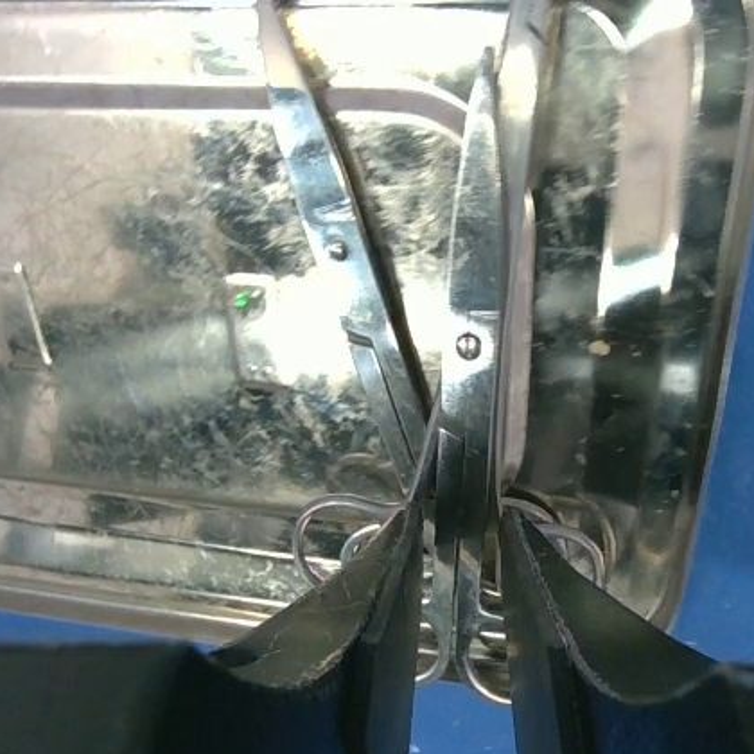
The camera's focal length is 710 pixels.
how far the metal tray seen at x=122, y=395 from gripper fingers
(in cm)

8.5cm

